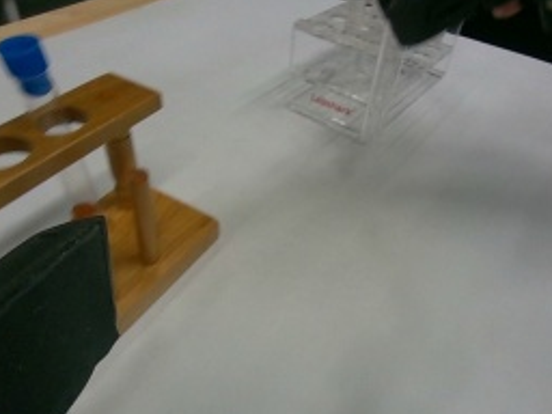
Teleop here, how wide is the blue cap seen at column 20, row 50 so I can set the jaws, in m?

0.014

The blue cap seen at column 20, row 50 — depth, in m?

0.174

